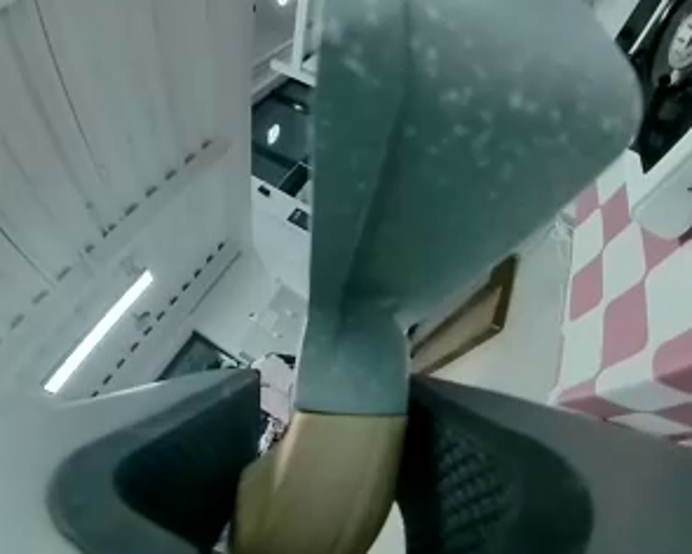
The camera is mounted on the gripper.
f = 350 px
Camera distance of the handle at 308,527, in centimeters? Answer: ~7.3 cm
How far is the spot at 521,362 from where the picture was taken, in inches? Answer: ~81.9 in
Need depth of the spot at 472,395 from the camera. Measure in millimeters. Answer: ~81 mm
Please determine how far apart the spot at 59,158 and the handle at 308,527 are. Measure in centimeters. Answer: ~245.9 cm
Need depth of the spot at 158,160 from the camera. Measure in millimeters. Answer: ~2546 mm
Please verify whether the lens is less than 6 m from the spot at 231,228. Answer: yep
